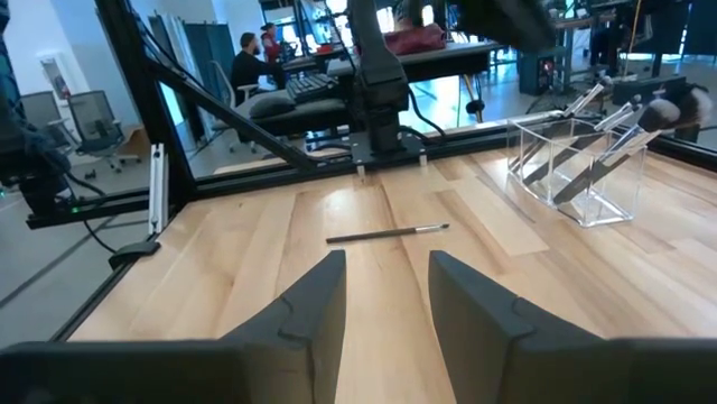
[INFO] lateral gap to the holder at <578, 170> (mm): 232 right
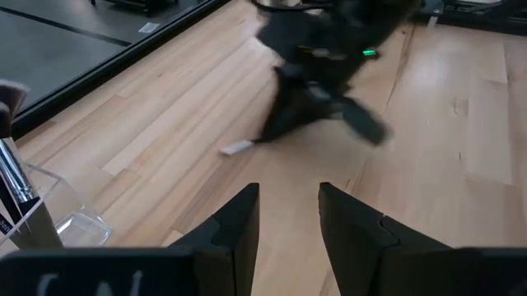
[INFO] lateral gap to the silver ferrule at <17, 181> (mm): 184 left
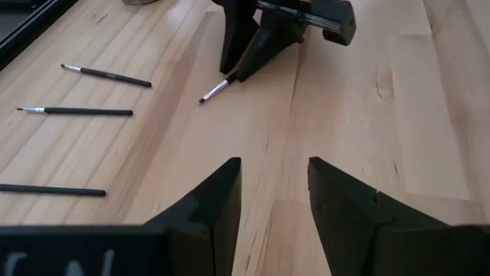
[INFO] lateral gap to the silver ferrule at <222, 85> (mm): 39 left
